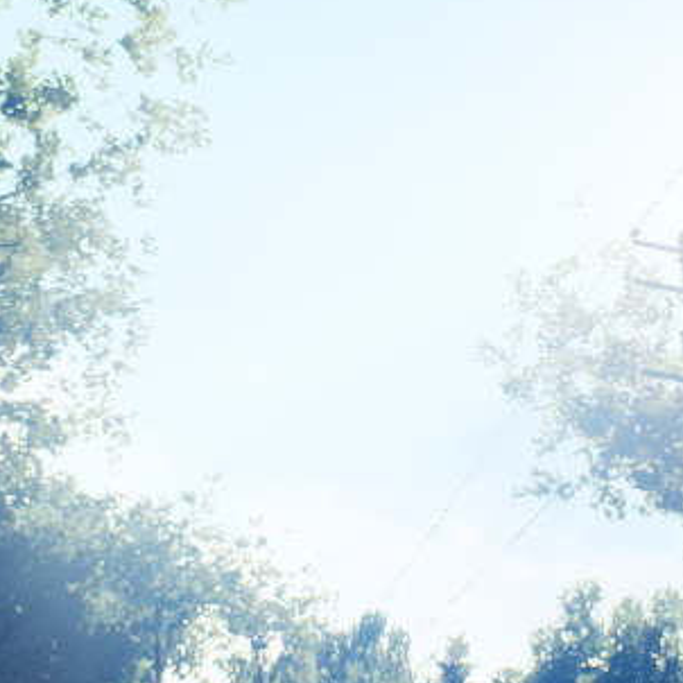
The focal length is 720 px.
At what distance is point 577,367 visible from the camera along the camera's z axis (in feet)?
75.1

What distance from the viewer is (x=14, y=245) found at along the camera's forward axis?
67.3 ft

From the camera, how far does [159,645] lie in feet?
197

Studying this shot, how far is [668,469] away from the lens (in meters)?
18.6

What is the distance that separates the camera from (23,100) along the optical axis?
58.1 feet
